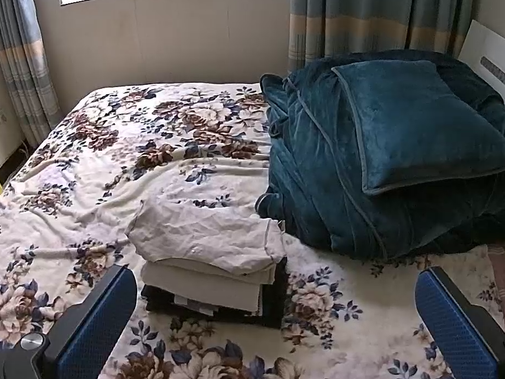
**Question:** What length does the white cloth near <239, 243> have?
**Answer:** 328 millimetres

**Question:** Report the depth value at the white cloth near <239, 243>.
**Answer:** 684 millimetres

